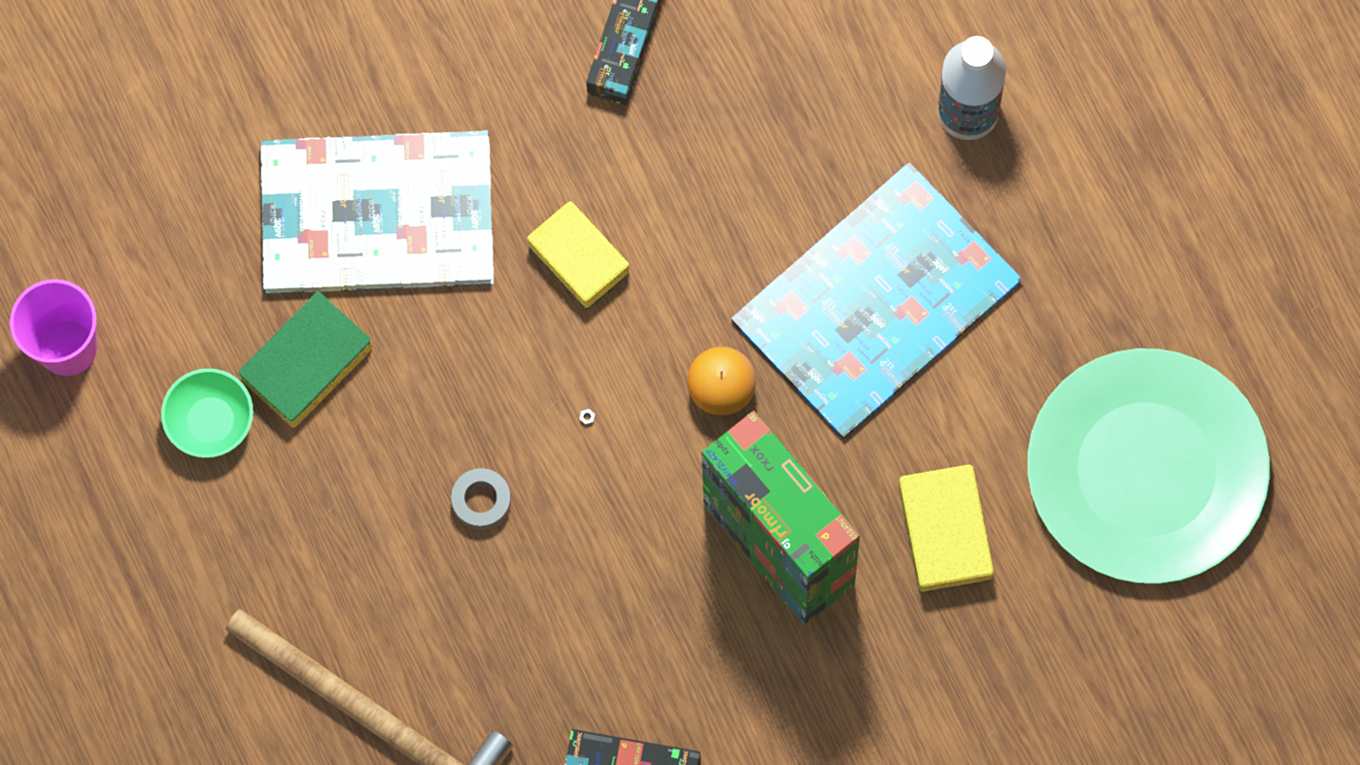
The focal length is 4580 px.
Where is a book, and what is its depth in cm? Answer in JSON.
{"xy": [876, 300], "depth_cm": 452.8}
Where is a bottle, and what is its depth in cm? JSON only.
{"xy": [971, 88], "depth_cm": 444.5}
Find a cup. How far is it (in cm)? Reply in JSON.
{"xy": [55, 326], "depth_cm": 454.0}
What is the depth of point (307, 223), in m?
4.549
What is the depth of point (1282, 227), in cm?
455.2
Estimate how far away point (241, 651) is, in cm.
445.8
